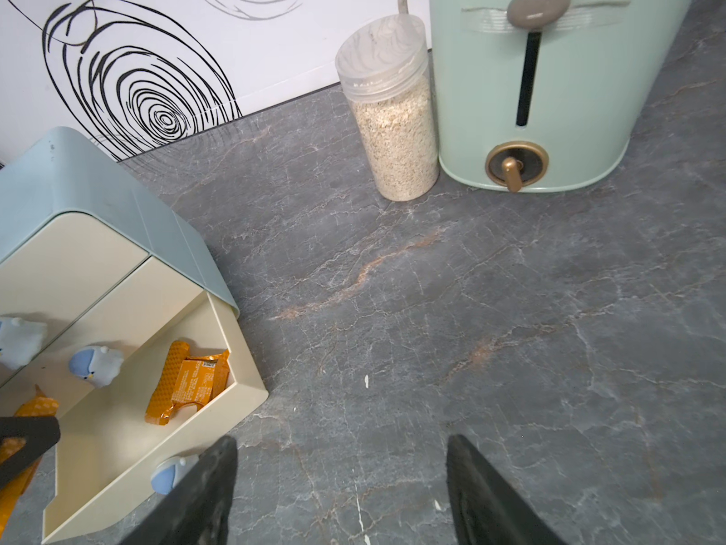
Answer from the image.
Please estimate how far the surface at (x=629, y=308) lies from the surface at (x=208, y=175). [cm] about 48.1cm
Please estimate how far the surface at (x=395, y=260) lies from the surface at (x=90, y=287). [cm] about 22.7cm
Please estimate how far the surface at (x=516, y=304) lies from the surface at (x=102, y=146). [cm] about 76.2cm
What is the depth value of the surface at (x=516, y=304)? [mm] about 230mm
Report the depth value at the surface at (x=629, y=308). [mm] about 209mm
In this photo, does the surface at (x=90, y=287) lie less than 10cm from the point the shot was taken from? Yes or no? no
